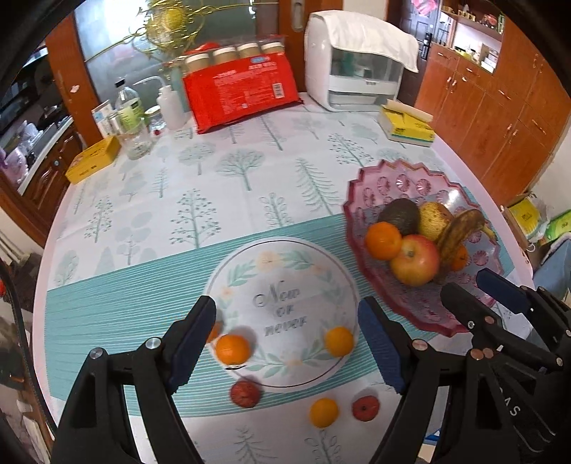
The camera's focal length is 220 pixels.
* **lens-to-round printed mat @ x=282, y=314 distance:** 10.2 inches.
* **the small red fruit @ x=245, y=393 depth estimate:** 7.4 inches.
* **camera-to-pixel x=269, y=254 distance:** 11.8 inches.
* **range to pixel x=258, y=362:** 8.9 inches.
